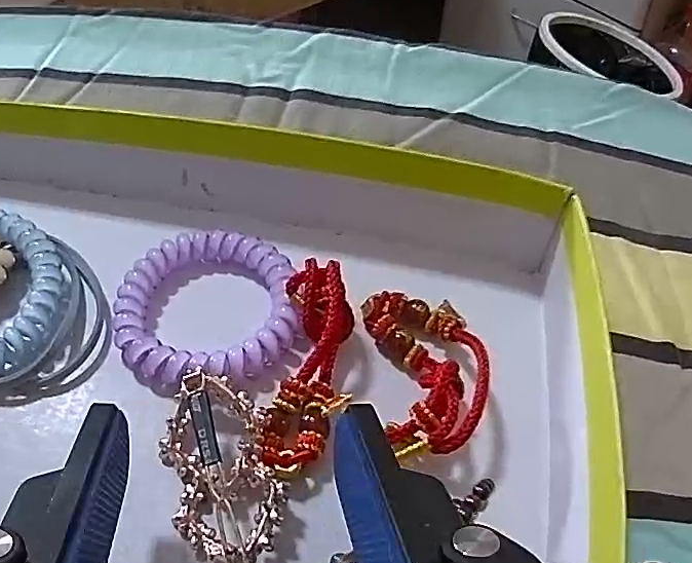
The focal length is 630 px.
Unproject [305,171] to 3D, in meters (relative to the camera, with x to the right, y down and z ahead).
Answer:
(-0.012, -0.033, 0.188)

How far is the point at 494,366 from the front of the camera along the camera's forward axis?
174 mm

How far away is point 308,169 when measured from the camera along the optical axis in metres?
0.188

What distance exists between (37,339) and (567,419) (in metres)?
0.140

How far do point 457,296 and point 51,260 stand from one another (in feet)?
0.392

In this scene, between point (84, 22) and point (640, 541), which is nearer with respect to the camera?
point (640, 541)

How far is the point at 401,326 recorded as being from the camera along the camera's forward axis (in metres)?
0.176

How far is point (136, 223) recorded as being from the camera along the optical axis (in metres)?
0.193

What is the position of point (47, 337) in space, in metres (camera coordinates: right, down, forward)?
(-0.079, 0.015, 0.155)

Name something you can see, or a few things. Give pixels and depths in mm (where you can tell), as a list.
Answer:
- red-gold charm (299, 428): 146 mm
- rose-gold hair clip (223, 488): 137 mm
- purple coil bracelet (151, 336)

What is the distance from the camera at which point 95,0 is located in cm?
65.7

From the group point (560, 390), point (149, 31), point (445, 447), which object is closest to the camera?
point (445, 447)

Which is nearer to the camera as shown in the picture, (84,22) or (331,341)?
(331,341)

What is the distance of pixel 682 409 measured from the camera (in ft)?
0.561

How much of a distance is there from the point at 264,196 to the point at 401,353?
66 millimetres

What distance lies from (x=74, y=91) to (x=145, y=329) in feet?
0.450

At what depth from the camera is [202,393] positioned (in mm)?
148

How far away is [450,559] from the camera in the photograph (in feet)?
0.258
